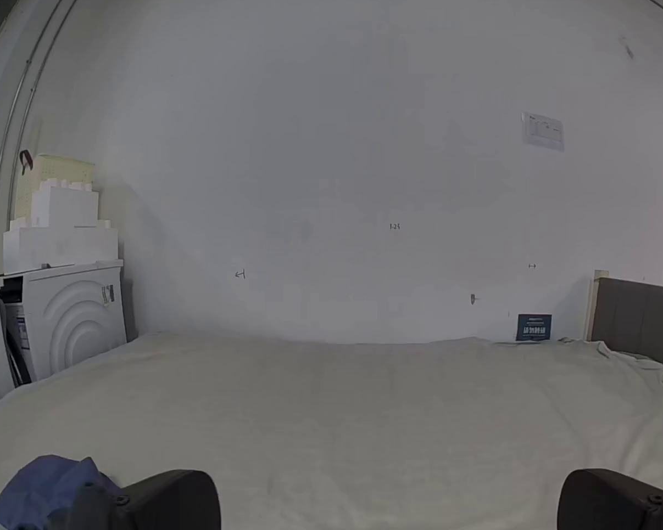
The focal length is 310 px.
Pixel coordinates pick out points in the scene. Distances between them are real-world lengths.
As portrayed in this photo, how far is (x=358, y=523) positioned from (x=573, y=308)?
135.2 cm

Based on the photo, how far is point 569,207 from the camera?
1.109 meters

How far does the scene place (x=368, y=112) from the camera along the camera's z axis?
122.6 centimetres

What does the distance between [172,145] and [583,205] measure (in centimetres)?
192.4

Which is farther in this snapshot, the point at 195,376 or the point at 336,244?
the point at 336,244

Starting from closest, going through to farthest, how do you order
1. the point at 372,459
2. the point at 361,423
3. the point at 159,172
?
the point at 372,459 → the point at 361,423 → the point at 159,172

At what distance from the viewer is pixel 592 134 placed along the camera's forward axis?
3.513ft

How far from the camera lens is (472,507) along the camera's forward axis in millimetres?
301

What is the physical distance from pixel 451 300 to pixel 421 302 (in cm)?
12.4

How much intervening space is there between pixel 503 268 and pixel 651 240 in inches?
37.24

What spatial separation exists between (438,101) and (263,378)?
49.32 inches

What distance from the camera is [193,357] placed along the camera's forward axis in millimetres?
947

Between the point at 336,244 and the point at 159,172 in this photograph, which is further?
the point at 159,172

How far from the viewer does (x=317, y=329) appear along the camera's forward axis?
1266 millimetres

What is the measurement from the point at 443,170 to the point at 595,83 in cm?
105.3

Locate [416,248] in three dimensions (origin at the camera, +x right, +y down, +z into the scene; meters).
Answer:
(0.333, -0.072, 1.211)

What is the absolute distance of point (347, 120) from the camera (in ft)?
4.061

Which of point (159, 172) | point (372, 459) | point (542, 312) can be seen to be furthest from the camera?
point (159, 172)

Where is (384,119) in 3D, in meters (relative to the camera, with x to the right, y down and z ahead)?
(0.197, -0.615, 1.218)

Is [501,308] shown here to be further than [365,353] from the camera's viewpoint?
Yes

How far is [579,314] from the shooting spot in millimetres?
1103

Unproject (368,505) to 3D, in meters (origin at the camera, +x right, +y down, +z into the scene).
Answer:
(0.037, 0.323, 0.333)

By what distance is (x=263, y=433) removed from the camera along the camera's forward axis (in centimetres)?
52.3
